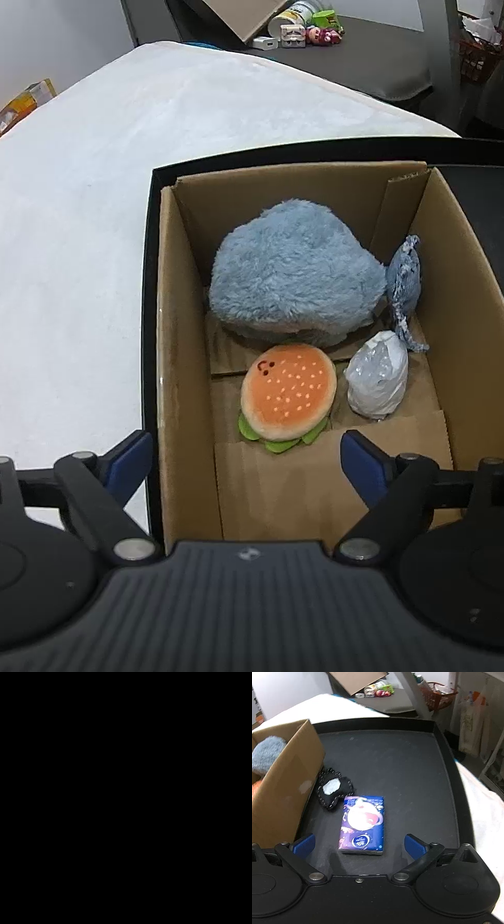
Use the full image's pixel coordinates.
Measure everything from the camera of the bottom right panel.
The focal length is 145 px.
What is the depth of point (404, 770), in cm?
23.2
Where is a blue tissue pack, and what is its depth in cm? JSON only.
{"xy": [362, 825], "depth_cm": 16.8}
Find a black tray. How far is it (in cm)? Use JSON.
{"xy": [404, 765], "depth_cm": 23.8}
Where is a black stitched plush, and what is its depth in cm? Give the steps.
Pixel: (334, 788)
Edges: (317, 796), (345, 776)
Apparent span = √((345 − 317)² + (796 − 776)²) = 34 px
Physical span ≈ 5.2 cm
Distance = focal length × physical span / apparent span = 145 × 5.2 / 34 = 22.2 cm
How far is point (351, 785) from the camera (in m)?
0.22
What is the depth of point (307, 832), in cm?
19.5
